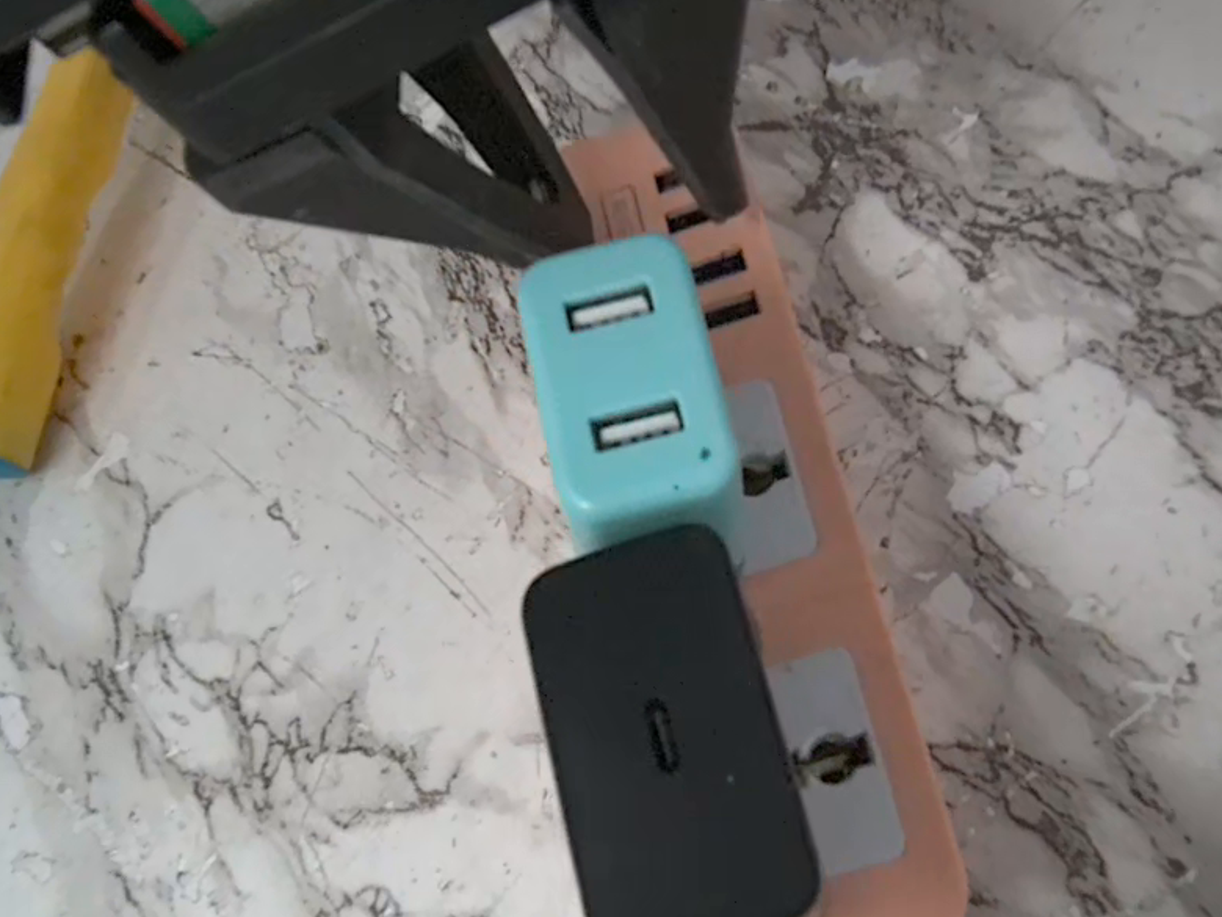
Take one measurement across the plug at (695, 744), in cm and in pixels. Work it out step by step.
Physical size: about 2.8 cm
Opposite edges: (554, 777), (779, 726)
Size in pixels = sqrt((779 - 554)^2 + (777 - 726)^2) = 231 px
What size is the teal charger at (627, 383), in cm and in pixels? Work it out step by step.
Physical size: about 4.1 cm
Opposite edges: (598, 247), (660, 530)
Size in pixels = sqrt((660 - 598)^2 + (530 - 247)^2) = 290 px
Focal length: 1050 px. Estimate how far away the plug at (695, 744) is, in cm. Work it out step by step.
Distance = focal length * physical size / size in pixels = 1050 * 2.8 / 231 = 12.7 cm
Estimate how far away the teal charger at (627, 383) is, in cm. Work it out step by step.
Distance = focal length * physical size / size in pixels = 1050 * 4.1 / 290 = 14.8 cm
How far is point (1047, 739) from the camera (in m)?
0.20
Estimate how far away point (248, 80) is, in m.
0.12
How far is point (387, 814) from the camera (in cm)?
21.3
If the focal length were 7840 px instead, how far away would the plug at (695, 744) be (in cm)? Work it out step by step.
Distance = focal length * physical size / size in pixels = 7840 * 2.8 / 231 = 95.0 cm
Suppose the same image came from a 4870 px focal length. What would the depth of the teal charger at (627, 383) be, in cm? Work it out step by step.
Distance = focal length * physical size / size in pixels = 4870 * 4.1 / 290 = 68.9 cm
